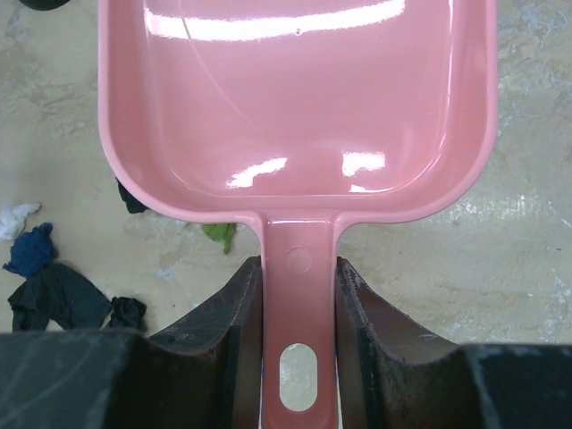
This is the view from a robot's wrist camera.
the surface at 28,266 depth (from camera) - 39 cm
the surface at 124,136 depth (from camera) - 14 cm
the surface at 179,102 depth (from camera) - 15 cm
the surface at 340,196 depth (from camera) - 15 cm
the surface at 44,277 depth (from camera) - 39 cm
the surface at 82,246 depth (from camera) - 40 cm
